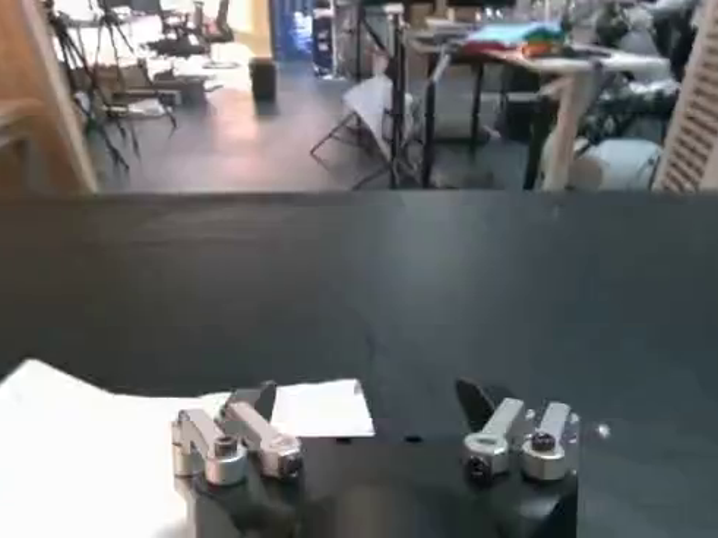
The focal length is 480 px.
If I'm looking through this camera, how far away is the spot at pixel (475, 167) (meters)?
Its depth is about 3.044 meters.
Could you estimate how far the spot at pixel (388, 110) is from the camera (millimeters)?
I'd estimate 3176 millimeters.
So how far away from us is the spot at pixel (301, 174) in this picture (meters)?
2.977 meters or so.
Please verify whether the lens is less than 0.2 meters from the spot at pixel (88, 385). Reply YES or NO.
NO.
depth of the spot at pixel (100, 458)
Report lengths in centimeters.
I'd say 22.3 centimeters.
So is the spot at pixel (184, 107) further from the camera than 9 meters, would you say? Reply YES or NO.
NO.
